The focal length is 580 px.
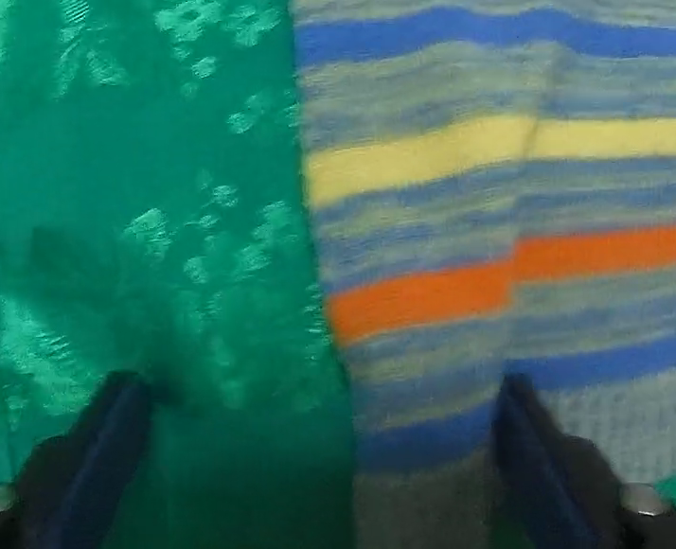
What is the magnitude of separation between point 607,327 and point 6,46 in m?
0.134

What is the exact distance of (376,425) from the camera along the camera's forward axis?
9.9 centimetres

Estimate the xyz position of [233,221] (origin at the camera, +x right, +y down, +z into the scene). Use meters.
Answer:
(-0.018, -0.009, 0.099)

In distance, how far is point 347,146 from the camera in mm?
101

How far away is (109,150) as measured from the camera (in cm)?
9.9

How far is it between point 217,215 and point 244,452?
0.138ft

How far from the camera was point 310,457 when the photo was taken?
9.9 cm

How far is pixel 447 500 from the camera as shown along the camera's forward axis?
99mm

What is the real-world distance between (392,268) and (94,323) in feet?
0.174

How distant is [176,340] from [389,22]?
0.232 feet

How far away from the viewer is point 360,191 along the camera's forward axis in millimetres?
100

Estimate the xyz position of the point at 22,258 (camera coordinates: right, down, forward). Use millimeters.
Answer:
(-57, -2, 95)

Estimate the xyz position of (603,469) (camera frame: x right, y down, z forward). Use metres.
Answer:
(0.039, 0.030, 0.077)

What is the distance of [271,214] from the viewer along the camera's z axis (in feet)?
0.328

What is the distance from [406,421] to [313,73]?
0.065m

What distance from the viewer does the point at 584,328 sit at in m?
0.101

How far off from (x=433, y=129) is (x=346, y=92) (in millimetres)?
17

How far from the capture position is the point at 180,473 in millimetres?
98
